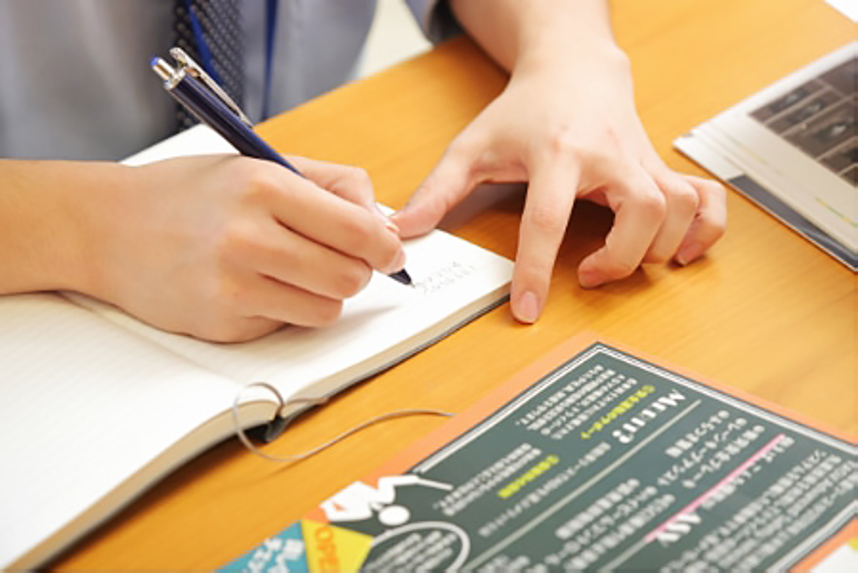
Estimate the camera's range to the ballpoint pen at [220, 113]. 0.540 m.
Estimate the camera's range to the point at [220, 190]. 0.562 m.
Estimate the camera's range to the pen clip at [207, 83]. 0.558 m.
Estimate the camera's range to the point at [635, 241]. 0.598 m.
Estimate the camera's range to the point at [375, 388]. 0.567 m.
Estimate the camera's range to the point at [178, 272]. 0.566 m.
